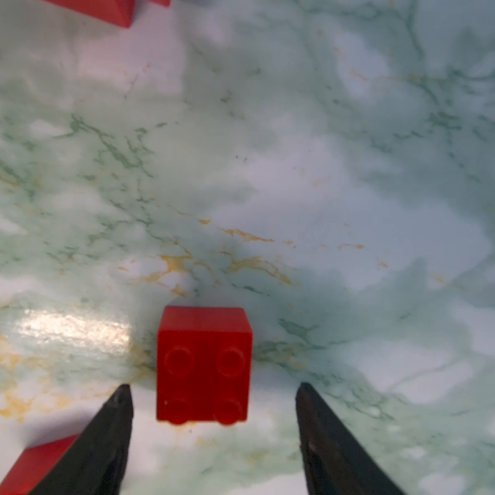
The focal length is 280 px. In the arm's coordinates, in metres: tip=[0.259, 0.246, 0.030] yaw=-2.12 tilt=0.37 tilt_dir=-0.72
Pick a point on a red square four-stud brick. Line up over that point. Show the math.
Red square four-stud brick: at (203, 363)
Where the gripper would land: (209, 400)
Error right in the picture ≈ -0.003 m
Error up in the picture ≈ 0.014 m
Picture right, in the arm's axes = (cos(yaw), sin(yaw)) = (cos(-2.12), sin(-2.12)) = (-0.522, -0.853)
Picture up, in the arm's axes = (-sin(yaw), cos(yaw)) = (0.853, -0.522)
Move = error right × picture right + error up × picture up = -0.003 × (-0.522, -0.853) + 0.014 × (0.853, -0.522) = (0.014, -0.005) m
Goal = tip + move = (0.259, 0.246) + (0.014, -0.005) = (0.273, 0.241) m
Length of the move = √(0.014² + (-0.005)²) = 0.015 m
Lined up before the move (within 0.02 m)? 0.015 < 0.02, so yes
